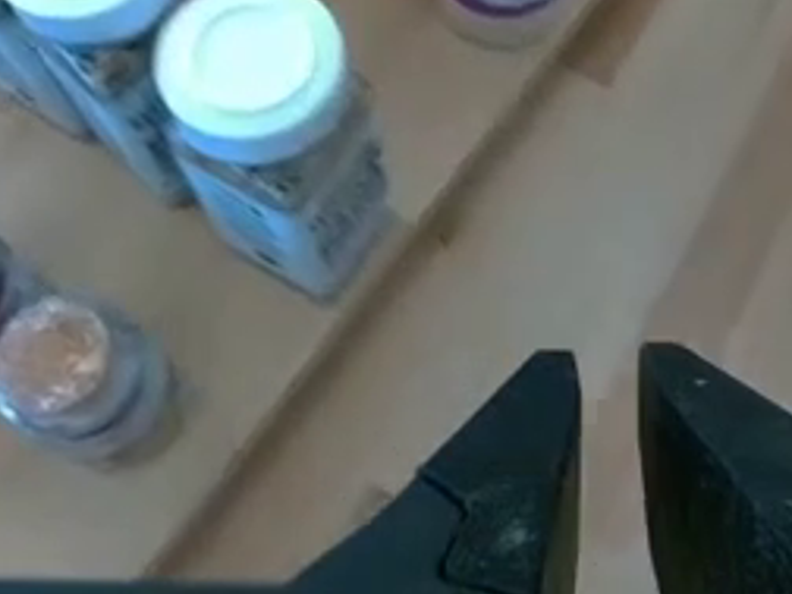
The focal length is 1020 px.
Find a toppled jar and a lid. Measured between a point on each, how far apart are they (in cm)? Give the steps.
Toppled jar: pixel (80, 378), depth ≈ 26.2 cm
Lid: pixel (249, 55), depth ≈ 24.3 cm
Difference in the image plane ≈ 9.4 cm
Depth difference = 26.2 - 24.3 = 1.9 cm
Total distance = sqrt(difference in the image plane^2 + depth difference^2) = sqrt(9.4^2 + 1.9^2) = 9.6 cm
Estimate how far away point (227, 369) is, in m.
0.32
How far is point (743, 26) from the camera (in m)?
0.43
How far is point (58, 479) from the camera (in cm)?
30.8
